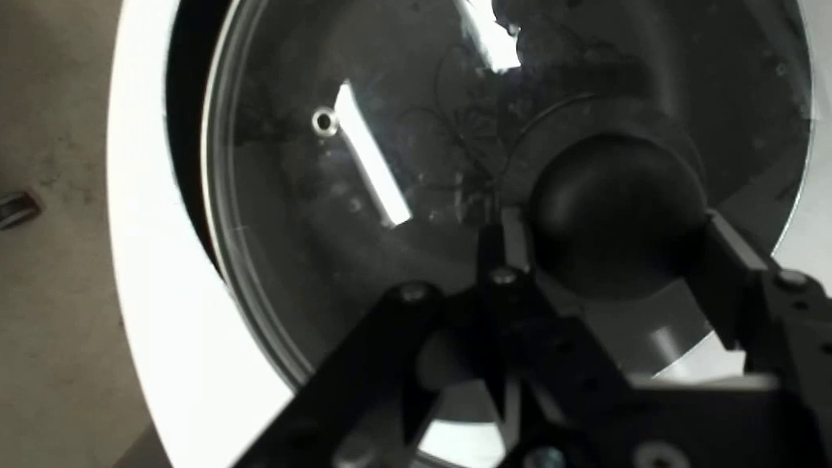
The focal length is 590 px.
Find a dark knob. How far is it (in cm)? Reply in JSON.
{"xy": [617, 203], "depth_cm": 15.2}
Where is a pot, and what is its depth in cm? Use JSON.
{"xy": [183, 90], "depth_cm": 19.9}
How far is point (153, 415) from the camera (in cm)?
37.0
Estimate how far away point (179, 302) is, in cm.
35.5
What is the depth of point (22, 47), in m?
0.992
